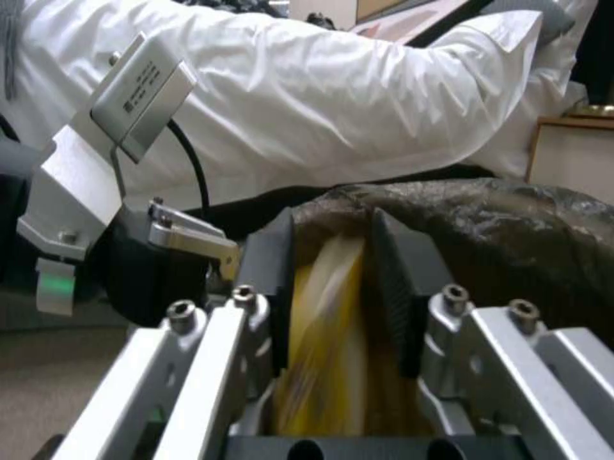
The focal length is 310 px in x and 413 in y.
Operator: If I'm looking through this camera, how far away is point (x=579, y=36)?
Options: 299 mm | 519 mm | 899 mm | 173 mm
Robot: 899 mm
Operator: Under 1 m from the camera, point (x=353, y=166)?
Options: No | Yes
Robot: Yes
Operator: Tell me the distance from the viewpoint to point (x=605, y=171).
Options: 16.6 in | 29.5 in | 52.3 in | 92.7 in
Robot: 29.5 in
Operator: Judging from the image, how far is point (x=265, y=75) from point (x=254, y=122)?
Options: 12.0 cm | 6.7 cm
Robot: 6.7 cm
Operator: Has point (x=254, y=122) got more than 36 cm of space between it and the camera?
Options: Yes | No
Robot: Yes
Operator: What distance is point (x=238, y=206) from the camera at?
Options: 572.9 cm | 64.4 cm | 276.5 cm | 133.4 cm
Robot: 64.4 cm
